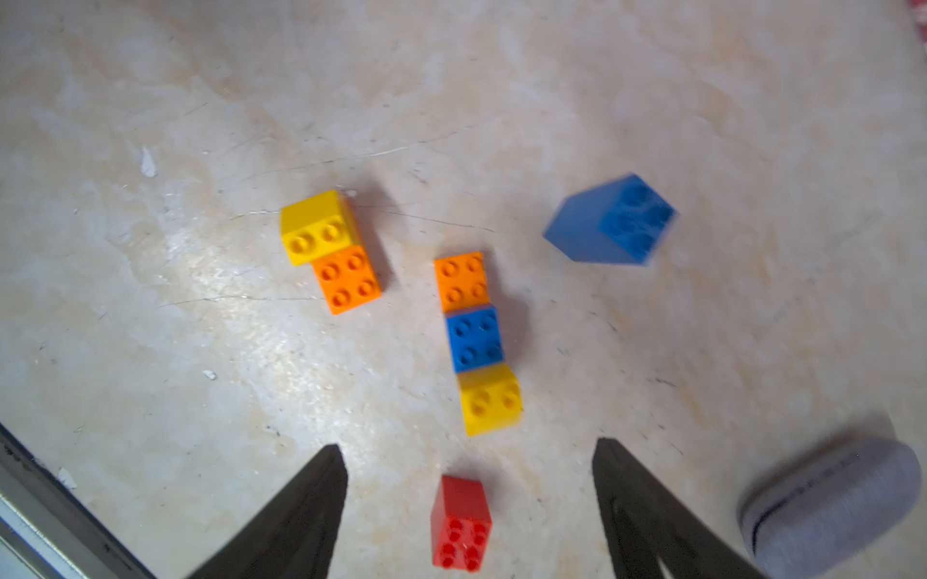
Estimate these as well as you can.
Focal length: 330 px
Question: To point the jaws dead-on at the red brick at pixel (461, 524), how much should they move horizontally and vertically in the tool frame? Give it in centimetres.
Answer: left by 0.4 cm and down by 13.2 cm

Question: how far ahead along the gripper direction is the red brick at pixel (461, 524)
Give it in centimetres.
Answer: about 5.8 cm

